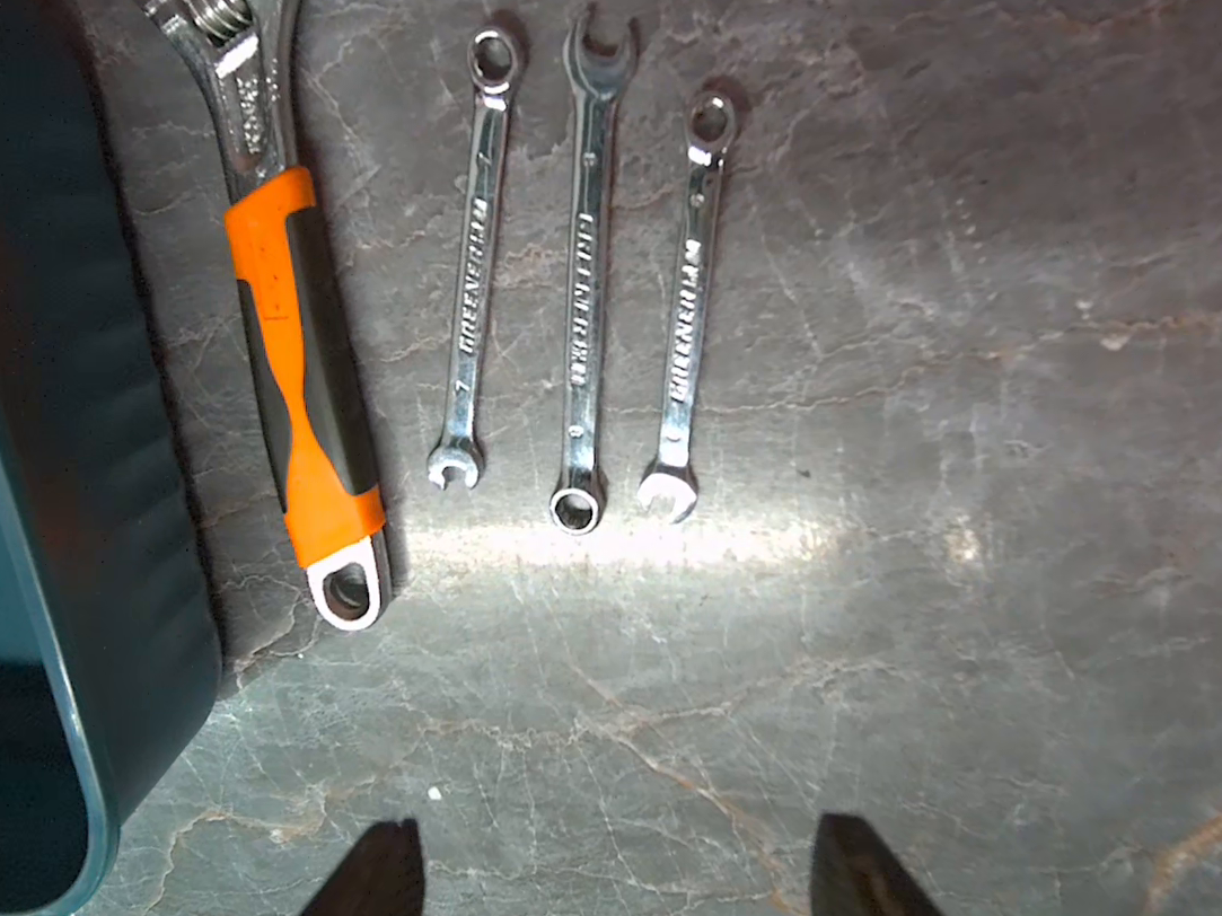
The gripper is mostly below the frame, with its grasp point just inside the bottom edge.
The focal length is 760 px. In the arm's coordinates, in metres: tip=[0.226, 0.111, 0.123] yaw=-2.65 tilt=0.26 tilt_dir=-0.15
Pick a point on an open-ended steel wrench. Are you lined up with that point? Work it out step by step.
Open-ended steel wrench: at (668, 492)
Going straight down, the gripper lands at: (703, 503)
Offset right in the picture ≈ -0.009 m
Offset up in the picture ≈ 0.002 m
Picture right, in the arm's axes = (cos(yaw), sin(yaw)) = (cos(-2.65), sin(-2.65)) = (-0.882, -0.472)
Picture up, in the arm's axes = (-sin(yaw), cos(yaw)) = (0.472, -0.882)
Move = offset right * picture right + offset up * picture up = -0.009 * (-0.882, -0.472) + 0.002 * (0.472, -0.882) = (0.009, 0.002) m
Target = tip + move = (0.226, 0.111) + (0.009, 0.002) = (0.235, 0.113) m
Distance to move = sqrt(0.009^2 + 0.002^2) = 0.009 m
Lined up (within 0.02 m)? 0.009 < 0.02, so yes
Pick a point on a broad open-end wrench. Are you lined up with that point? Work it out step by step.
Broad open-end wrench: at (600, 69)
Going straight down, the gripper lands at: (703, 503)
Offset right in the picture ≈ -0.026 m
Offset up in the picture ≈ 0.099 m
Picture right, in the arm's axes = (cos(yaw), sin(yaw)) = (cos(-2.65), sin(-2.65)) = (-0.882, -0.472)
Picture up, in the arm's axes = (-sin(yaw), cos(yaw)) = (0.472, -0.882)
Move = offset right * picture right + offset up * picture up = -0.026 * (-0.882, -0.472) + 0.099 * (0.472, -0.882) = (0.070, -0.075) m
Target = tip + move = (0.226, 0.111) + (0.070, -0.075) = (0.296, 0.036) m
Distance to move = sqrt(0.070^2 + (-0.075)^2) = 0.103 m
Lined up (within 0.02 m)? 0.103 >= 0.02, so no
